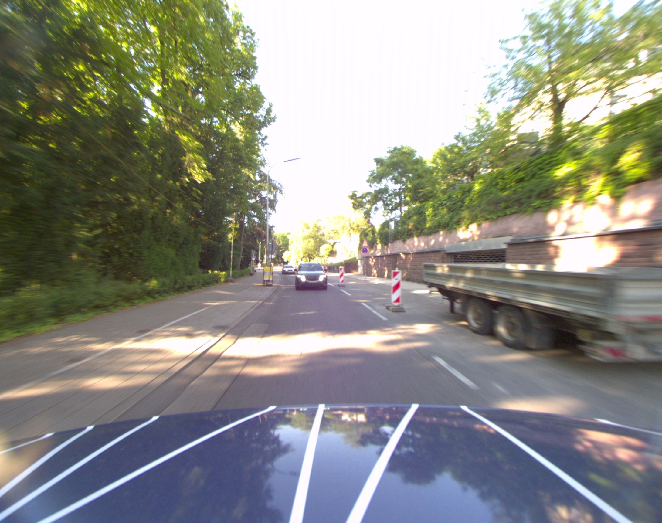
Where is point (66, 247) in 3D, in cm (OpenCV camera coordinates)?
(-635, -34, 641)

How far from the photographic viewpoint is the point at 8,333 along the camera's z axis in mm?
4746

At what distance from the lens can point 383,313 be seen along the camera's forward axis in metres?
8.91

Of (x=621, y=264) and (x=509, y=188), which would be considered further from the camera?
(x=509, y=188)

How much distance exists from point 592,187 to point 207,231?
52.0 ft

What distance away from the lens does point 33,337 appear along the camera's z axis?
16.7ft

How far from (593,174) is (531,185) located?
265 centimetres

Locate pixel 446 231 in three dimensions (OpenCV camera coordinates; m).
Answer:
(7.24, -1.85, 17.68)

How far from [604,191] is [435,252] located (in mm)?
9634

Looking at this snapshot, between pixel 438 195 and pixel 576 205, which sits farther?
pixel 438 195

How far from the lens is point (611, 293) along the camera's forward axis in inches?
126

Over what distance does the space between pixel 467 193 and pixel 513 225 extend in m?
4.52

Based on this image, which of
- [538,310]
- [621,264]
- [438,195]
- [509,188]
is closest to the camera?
[538,310]

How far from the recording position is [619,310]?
10.3 ft

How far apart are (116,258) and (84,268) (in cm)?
144

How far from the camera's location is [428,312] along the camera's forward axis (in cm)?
907

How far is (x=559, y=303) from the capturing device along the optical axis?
387 cm

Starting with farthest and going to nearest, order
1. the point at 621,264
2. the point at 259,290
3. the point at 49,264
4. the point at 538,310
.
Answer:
the point at 259,290 → the point at 621,264 → the point at 49,264 → the point at 538,310

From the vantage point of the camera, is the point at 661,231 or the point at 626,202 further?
the point at 626,202

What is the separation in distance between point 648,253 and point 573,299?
5.72 metres

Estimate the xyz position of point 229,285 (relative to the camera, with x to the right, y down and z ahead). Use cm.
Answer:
(-663, 156, 1771)

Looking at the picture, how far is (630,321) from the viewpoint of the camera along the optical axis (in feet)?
10.3

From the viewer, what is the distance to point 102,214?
7.64 metres
